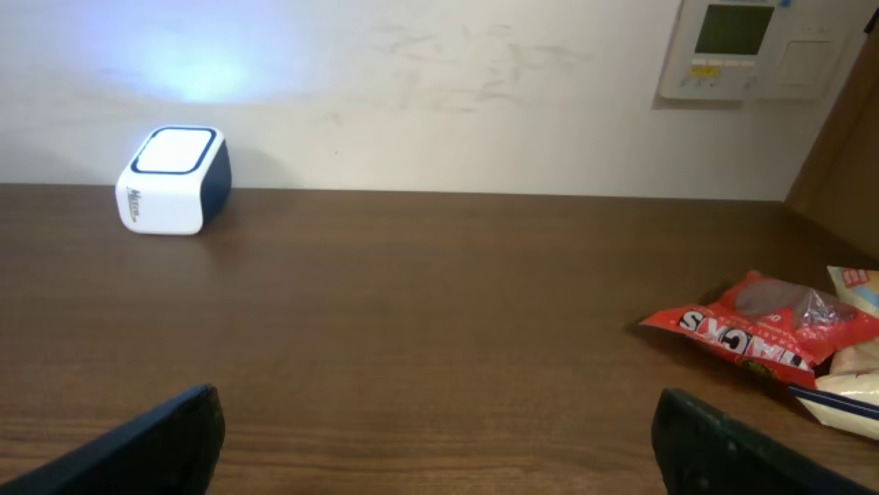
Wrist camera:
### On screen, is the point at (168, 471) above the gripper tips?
No.

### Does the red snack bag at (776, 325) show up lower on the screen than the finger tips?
No.

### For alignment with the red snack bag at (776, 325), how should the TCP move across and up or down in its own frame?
Right: 25.0cm; down: 11.7cm.

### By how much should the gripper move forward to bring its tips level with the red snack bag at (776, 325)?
~20.1cm.

